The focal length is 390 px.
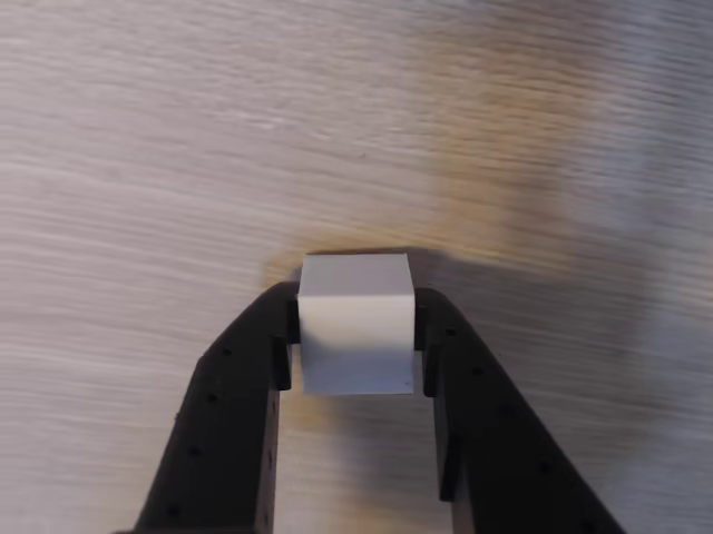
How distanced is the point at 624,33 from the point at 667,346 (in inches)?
4.08

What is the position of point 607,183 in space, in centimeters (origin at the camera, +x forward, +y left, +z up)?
(11.9, -7.8, 2.8)

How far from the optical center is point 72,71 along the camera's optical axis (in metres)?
0.10

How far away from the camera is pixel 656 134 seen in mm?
116

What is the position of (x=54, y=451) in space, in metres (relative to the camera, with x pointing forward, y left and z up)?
(0.136, 0.107, -0.064)

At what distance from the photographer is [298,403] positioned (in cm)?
14.0

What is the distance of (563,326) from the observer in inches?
5.19

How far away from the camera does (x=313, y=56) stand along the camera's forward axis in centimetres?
10.6

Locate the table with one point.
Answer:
(167, 134)

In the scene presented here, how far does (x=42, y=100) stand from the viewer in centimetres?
10.6

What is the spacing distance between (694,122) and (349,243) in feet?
0.37

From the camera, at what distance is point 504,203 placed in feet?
0.39

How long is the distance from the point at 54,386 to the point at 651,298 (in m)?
0.20

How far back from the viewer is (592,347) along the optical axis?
5.30 inches
